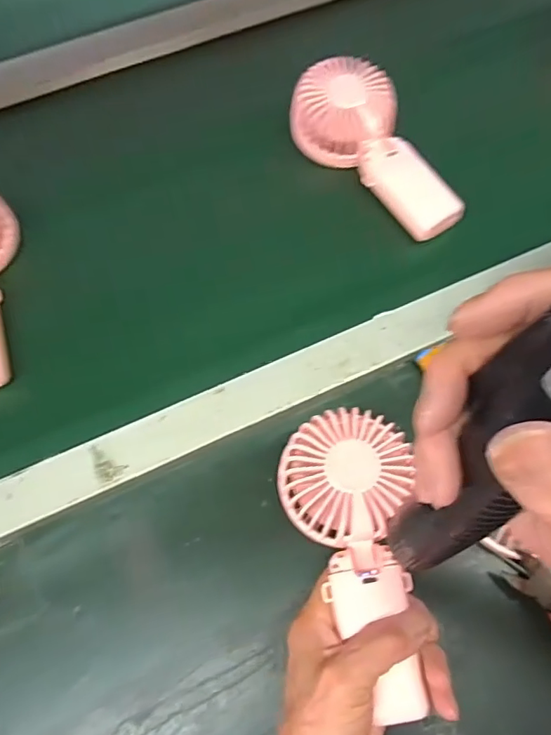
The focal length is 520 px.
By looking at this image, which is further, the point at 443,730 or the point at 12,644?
the point at 12,644

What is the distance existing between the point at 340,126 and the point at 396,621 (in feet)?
1.30

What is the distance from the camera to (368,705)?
0.25 m

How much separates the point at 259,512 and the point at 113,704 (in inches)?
5.90

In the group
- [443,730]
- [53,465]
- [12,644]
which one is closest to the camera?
[443,730]

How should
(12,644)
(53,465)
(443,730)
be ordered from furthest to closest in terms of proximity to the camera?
(53,465)
(12,644)
(443,730)

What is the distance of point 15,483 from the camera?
37.1cm

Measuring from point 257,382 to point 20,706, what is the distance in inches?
10.29

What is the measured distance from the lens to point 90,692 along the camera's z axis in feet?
1.04

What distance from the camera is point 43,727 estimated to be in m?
0.31

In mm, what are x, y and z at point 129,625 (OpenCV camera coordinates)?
(-96, 172, 335)

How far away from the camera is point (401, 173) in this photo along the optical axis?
1.486ft

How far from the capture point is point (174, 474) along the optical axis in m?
0.37

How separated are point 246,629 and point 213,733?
0.06 m

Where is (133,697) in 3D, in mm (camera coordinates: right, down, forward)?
(-90, 210, 315)

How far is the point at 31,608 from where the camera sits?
339 mm

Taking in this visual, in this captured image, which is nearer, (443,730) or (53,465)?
(443,730)

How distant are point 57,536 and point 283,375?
7.67 inches

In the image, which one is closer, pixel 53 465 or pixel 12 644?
pixel 12 644

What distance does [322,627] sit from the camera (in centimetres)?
28.7

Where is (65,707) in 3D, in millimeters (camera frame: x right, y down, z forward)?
(-132, 215, 315)

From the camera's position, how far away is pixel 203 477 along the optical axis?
1.208 ft

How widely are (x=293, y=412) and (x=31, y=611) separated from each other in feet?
0.73
